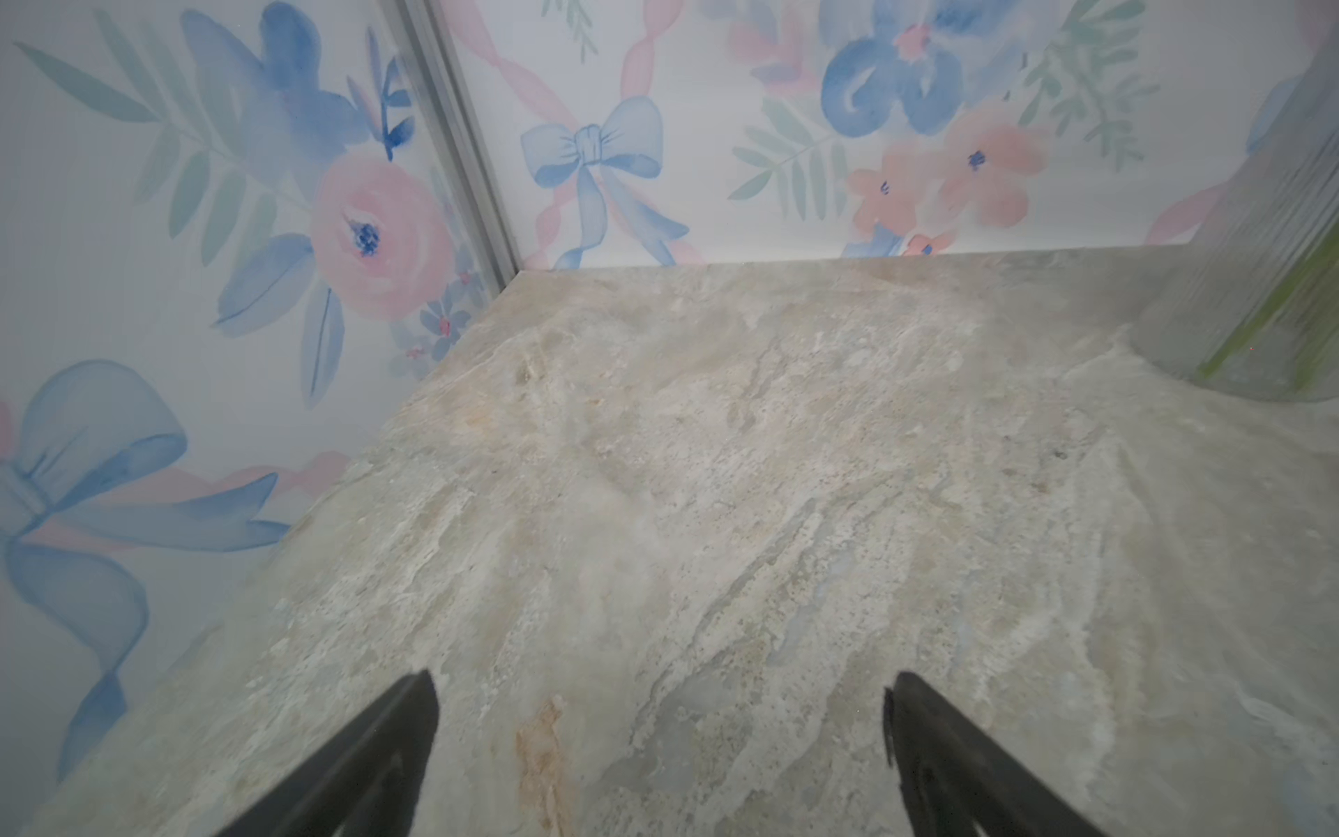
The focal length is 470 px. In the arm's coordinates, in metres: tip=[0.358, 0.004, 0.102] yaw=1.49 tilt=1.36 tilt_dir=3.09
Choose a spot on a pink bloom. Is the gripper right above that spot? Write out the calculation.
Pink bloom: at (383, 248)
Going straight down, the gripper lands at: (695, 832)
Error right in the image ≈ -0.231 m
Error up in the image ≈ 0.359 m
Image right, in the arm's axes = (cos(yaw), sin(yaw)) = (cos(1.49), sin(1.49)) = (0.081, 0.997)
Image up, in the arm's axes = (-sin(yaw), cos(yaw)) = (-0.997, 0.081)
Move = error right × image right + error up × image up = -0.231 × (0.081, 0.997) + 0.359 × (-0.997, 0.081) = (-0.377, -0.201) m
New position = tip + move = (0.358, 0.004) + (-0.377, -0.201) = (-0.019, -0.197) m
Length of the move = √((-0.377)² + (-0.201)²) = 0.427 m
Lined up (within 0.02 m)? 0.427 ≥ 0.02, so no
